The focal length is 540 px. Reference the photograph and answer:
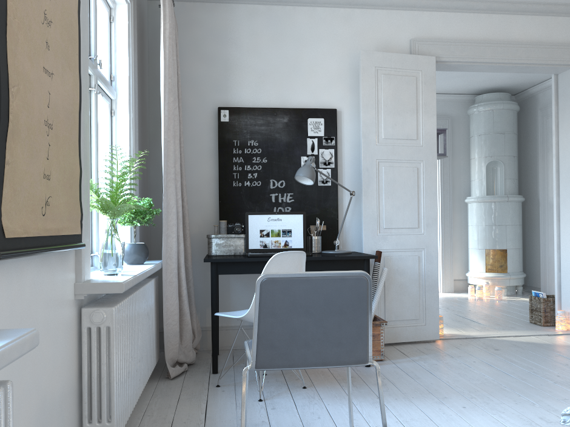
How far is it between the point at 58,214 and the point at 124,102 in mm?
1712

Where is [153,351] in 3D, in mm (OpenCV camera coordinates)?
(-794, 833, 3233)

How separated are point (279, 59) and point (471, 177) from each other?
13.6ft

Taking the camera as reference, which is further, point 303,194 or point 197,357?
point 303,194

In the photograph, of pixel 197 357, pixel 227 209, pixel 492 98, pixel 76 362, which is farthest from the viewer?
pixel 492 98

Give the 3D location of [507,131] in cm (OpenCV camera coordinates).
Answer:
(298, -109, 716)

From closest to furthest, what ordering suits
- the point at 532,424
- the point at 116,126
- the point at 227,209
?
the point at 532,424 → the point at 116,126 → the point at 227,209

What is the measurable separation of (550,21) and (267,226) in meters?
3.07

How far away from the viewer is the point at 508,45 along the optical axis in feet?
14.9

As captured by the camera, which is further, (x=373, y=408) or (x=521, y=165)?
(x=521, y=165)

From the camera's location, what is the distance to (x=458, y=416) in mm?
2657

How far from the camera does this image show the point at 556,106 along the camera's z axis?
491cm

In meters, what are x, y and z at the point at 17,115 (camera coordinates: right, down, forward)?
(-0.70, -0.26, 1.43)

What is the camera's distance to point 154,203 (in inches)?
166

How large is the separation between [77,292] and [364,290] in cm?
110

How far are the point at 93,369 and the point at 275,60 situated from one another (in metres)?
2.98

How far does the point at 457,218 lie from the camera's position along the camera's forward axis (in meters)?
7.66

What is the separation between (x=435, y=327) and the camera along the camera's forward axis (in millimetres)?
4363

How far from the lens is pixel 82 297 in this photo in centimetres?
209

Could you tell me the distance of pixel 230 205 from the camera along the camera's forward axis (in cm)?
422

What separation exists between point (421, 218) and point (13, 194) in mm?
3459

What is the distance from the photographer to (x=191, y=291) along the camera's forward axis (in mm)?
3905

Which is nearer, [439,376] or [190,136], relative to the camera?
[439,376]
